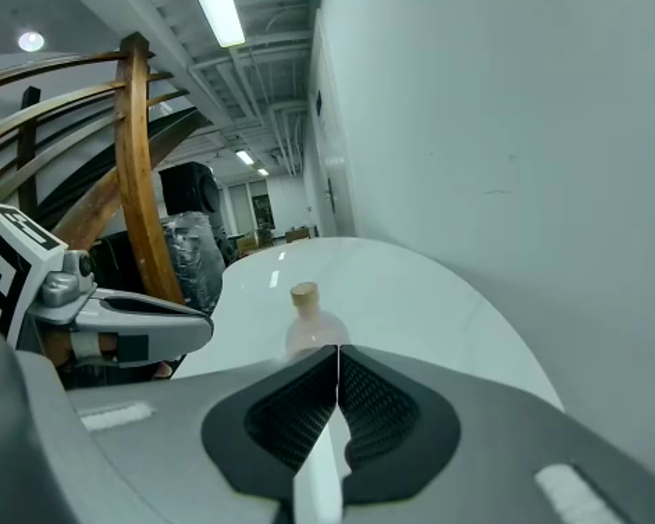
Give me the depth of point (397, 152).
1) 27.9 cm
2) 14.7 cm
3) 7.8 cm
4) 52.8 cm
4
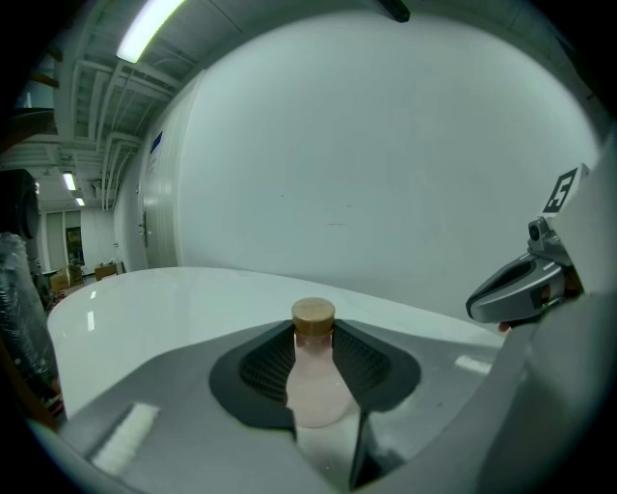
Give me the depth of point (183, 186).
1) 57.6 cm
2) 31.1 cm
1
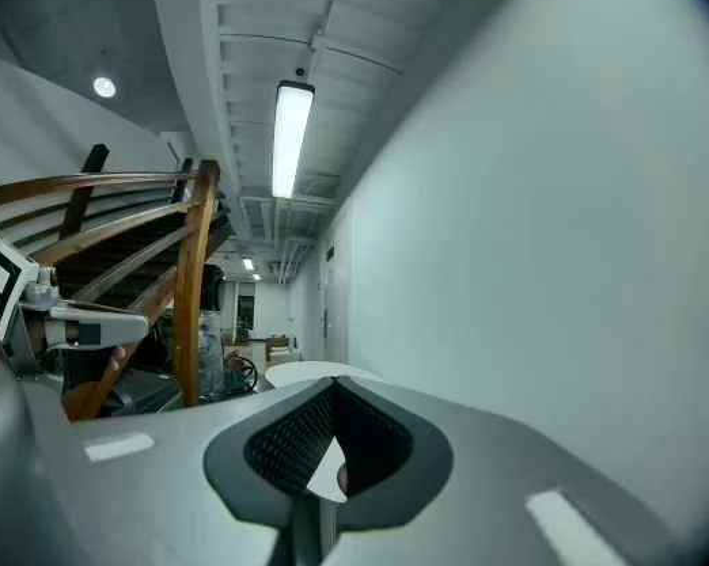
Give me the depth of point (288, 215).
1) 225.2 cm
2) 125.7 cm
1
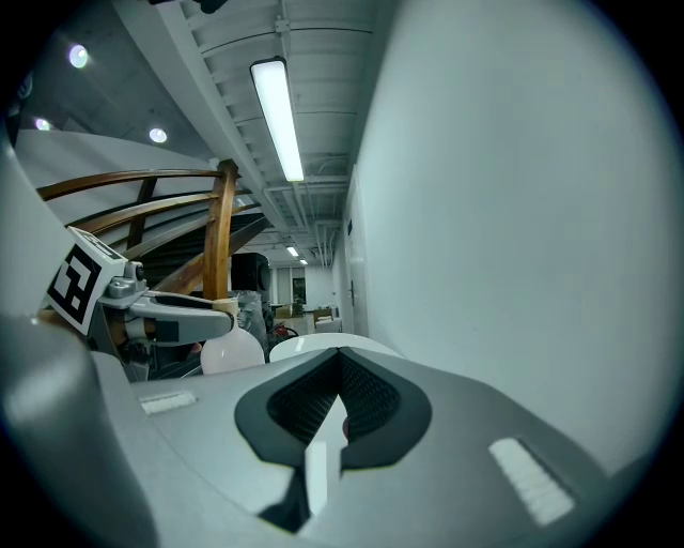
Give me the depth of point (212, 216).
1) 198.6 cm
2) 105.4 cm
2
